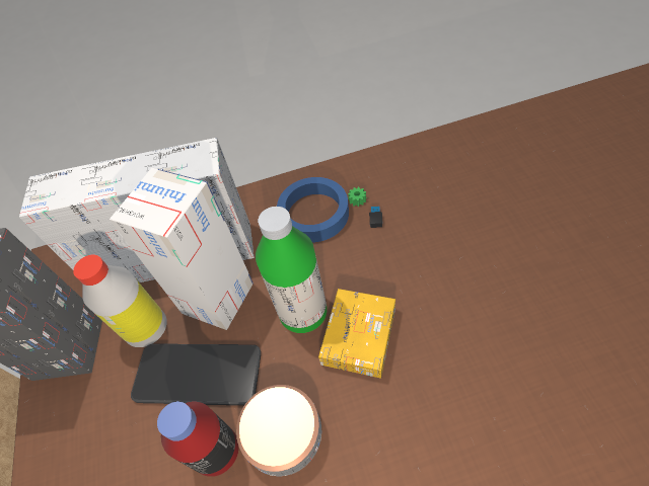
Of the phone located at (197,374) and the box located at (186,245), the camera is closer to the box.
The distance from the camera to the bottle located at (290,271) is 46 cm.
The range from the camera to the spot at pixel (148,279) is 64 cm.
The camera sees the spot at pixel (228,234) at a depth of 53 cm.
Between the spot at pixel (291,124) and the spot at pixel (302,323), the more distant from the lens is the spot at pixel (291,124).
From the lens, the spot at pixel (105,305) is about 50 cm away.
